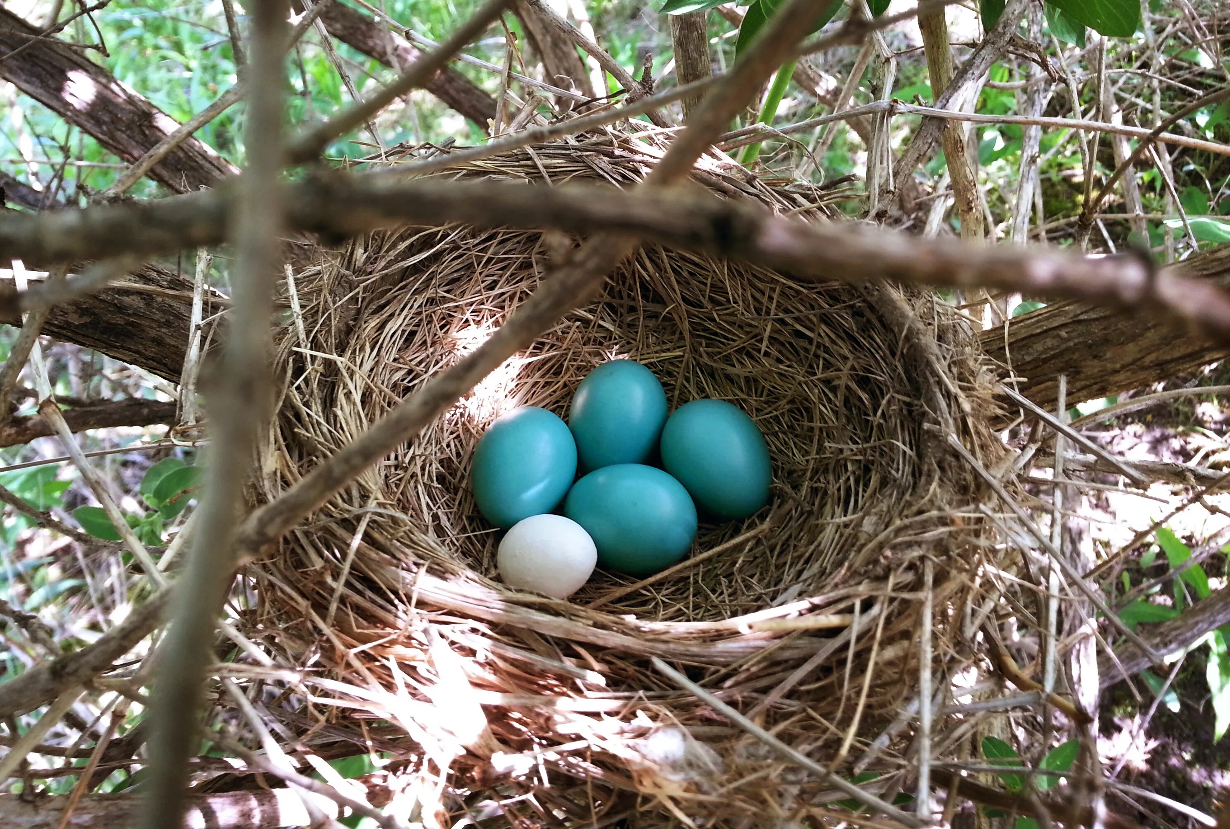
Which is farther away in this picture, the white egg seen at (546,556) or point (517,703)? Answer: The white egg seen at (546,556)
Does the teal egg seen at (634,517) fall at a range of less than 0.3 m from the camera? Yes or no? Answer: Yes
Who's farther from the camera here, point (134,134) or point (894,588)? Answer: Point (134,134)
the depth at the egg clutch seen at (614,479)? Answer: 0.218 m
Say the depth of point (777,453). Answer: 0.232 m
